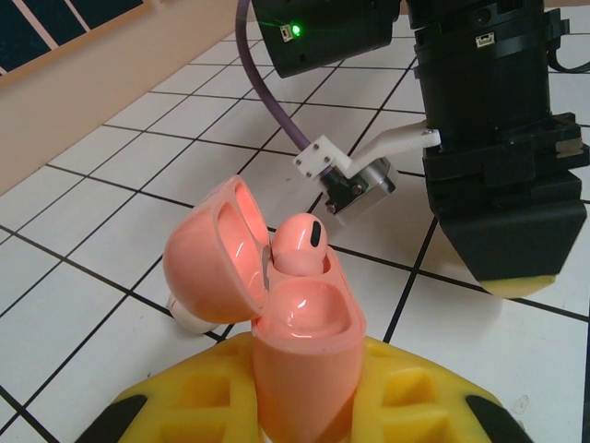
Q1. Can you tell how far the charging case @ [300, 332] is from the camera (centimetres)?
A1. About 6.7cm.

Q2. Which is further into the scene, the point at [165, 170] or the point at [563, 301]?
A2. The point at [165, 170].

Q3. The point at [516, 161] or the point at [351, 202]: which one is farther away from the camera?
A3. The point at [351, 202].

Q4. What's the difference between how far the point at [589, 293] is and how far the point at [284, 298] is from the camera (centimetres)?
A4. About 14.0cm.

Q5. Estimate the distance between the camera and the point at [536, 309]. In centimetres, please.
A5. About 21.5cm.

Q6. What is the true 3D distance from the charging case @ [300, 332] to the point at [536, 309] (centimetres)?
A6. About 20.9cm.

